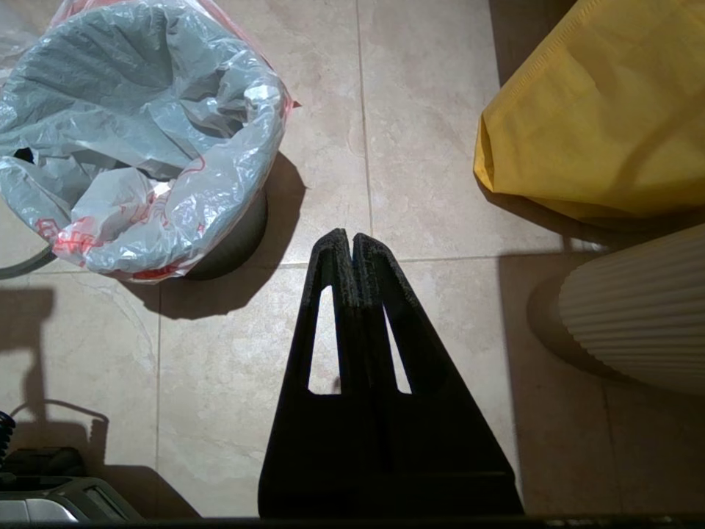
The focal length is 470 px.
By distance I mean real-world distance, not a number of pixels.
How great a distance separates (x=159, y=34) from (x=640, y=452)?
2.587 ft

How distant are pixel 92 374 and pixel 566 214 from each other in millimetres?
700

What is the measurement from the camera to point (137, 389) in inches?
24.47

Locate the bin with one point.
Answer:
[231,246]

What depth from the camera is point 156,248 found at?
39.1 cm

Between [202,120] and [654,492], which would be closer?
[202,120]

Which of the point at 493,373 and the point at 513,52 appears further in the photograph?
the point at 513,52

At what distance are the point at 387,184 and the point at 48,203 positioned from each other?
0.446m

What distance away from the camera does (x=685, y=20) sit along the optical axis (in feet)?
1.303

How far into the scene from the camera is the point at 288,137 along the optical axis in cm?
70.0

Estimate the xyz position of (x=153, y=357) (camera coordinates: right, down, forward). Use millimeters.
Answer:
(-280, 129, 631)

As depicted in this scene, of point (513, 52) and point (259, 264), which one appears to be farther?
point (513, 52)

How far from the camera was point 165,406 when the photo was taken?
62.1 centimetres

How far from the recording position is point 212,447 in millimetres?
617

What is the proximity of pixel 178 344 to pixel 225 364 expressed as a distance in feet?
0.232

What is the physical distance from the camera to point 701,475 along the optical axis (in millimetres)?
666

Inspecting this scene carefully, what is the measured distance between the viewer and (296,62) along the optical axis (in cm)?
71.9

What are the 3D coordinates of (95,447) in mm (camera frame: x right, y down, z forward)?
(-350, 248, 603)
